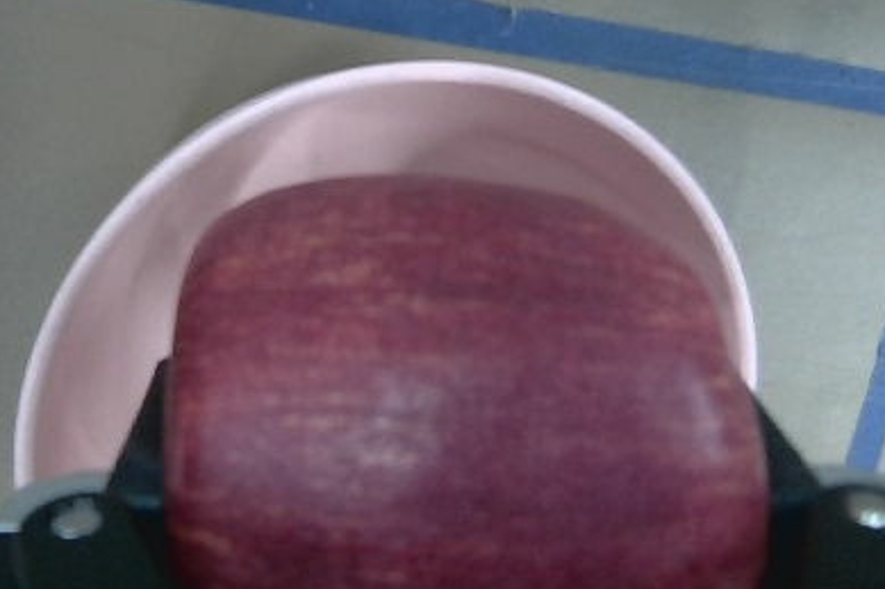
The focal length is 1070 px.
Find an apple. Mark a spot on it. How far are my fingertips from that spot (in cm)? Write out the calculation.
Where the fingertips would meet: at (441, 413), depth ≈ 15.9 cm
Apple: at (465, 455), depth ≈ 11.0 cm
Forward = object depth - fingertip depth = 11.0 - 15.9 = -4.9 cm
Right of the fingertips ≈ -0.1 cm
Down from the fingertips ≈ -0.8 cm
Total distance = √(forward² + right² + down²) = √((-4.9)² + (-0.1)² + (-0.8)²) = 5.0 cm
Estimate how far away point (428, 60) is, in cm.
21.3
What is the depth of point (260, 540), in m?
0.109
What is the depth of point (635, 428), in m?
0.113
